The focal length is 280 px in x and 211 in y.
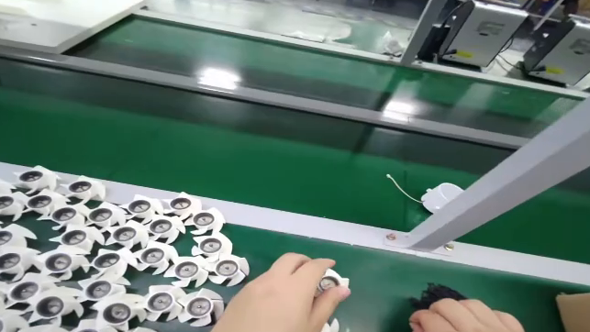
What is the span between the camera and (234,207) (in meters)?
0.338

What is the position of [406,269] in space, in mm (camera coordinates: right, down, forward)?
(135, 165, 315)

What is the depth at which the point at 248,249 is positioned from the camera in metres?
0.313

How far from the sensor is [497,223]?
1.221 meters

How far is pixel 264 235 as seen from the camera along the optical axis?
32.6 cm

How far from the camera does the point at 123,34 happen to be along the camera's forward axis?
2.414 ft

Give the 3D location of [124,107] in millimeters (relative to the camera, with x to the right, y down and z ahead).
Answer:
(-318, -134, 583)

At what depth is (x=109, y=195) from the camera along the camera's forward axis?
0.345 m

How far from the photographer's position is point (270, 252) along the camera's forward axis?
0.314m

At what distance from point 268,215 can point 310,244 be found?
70 mm

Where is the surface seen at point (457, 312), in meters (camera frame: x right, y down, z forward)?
(0.143, 0.169, 0.215)

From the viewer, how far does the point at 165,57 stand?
69.6 cm

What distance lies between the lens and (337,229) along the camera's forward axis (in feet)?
1.103

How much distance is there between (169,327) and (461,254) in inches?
13.64

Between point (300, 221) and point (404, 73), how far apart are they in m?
0.698
